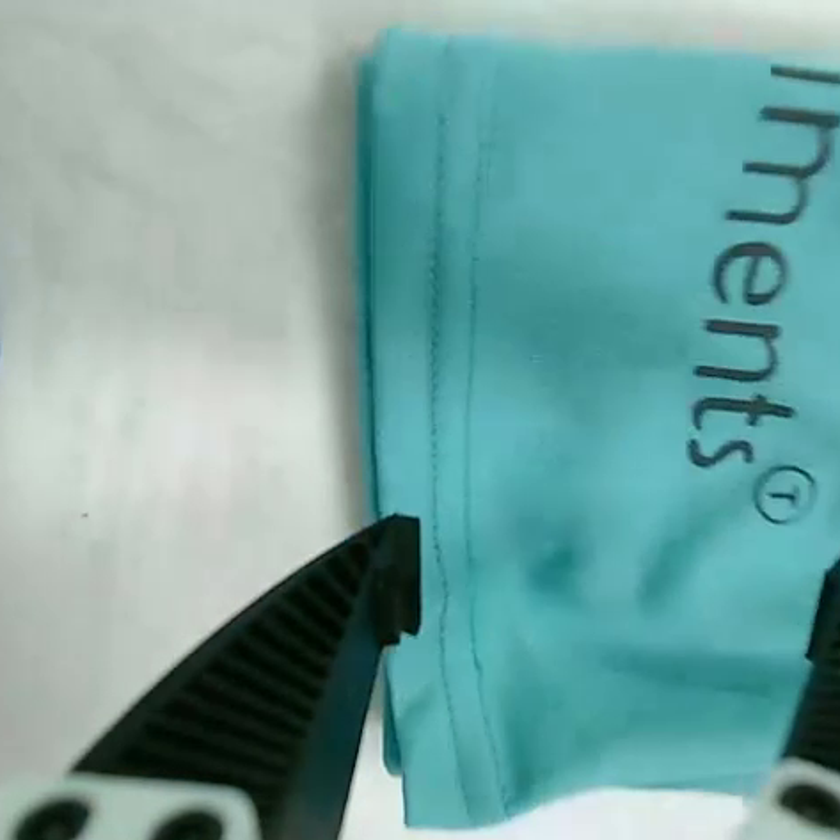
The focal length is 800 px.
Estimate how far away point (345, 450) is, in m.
0.154
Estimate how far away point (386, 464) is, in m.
0.153
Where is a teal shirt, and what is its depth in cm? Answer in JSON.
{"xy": [601, 354], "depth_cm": 14.9}
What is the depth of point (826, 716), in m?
0.091
